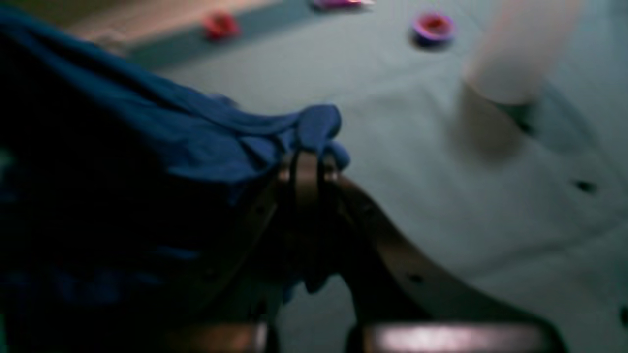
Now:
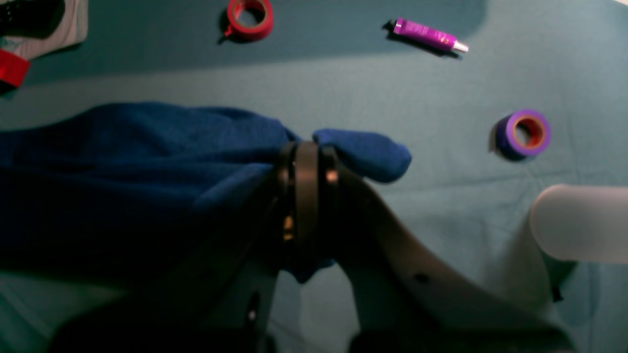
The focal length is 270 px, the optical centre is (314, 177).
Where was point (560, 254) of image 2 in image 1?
[504, 92]
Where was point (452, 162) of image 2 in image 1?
[385, 63]
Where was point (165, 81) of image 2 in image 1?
[167, 73]
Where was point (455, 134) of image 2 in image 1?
[382, 48]
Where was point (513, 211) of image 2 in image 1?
[451, 80]
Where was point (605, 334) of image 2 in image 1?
[599, 150]
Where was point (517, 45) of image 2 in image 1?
out of view
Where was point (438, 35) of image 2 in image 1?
out of view
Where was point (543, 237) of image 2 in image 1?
[483, 85]
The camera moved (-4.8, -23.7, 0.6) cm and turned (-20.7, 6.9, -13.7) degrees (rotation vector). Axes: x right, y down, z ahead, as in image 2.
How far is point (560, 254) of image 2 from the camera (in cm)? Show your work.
Same point in image 1: (504, 92)
Lens distortion: small
With the camera's turn undone = (504, 92) rotated by (20.7, -6.9, 13.7) degrees = (512, 32)
Disparity in y = 32 − 254 = -222 px
Pixels from centre = 32 − 177 = -145 px
Depth = (focal length × move down − pixels from centre × move ahead) ÷ disparity = (270 × (-23.7) − (-145) × 0.6) ÷ (-222) = (-6399 − (-87)) ÷ (-222) = -6312 ÷ (-222) = 28.4 cm
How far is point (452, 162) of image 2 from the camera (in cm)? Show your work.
Same point in image 1: (385, 63)
Lens distortion: small
With the camera's turn undone = (385, 63) rotated by (20.7, -6.9, 13.7) degrees = (407, -48)
Disparity in y = -48 − 162 = -210 px
Pixels from centre = -48 − 177 = -225 px
Depth = (focal length × move down − pixels from centre × move ahead) ÷ disparity = (270 × (-23.7) − (-225) × 0.6) ÷ (-210) = (-6399 − (-135)) ÷ (-210) = -6264 ÷ (-210) = 29.8 cm
